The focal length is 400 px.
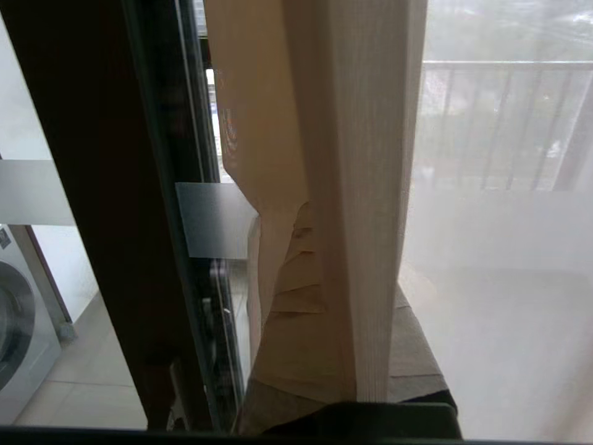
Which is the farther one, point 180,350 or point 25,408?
point 25,408

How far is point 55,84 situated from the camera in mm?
292

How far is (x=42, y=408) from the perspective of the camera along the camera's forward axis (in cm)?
154.4

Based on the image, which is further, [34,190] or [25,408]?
[25,408]

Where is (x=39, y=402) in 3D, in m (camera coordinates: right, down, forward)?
(-1.014, 0.710, 1.567)

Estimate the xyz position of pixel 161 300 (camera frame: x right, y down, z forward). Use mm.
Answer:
(-132, 76, 390)

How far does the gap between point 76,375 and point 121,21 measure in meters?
1.79

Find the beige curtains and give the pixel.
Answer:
(333, 154)

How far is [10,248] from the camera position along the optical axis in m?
1.41

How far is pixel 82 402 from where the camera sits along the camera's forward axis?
1.57 meters

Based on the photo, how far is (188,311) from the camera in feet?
1.30

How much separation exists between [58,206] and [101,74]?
18.3cm

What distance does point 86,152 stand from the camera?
12.54 inches

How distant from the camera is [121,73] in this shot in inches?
11.36

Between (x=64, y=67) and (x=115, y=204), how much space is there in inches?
4.37

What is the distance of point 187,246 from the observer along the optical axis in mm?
380

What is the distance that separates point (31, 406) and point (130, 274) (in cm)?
161.2

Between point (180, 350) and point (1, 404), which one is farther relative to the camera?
point (1, 404)
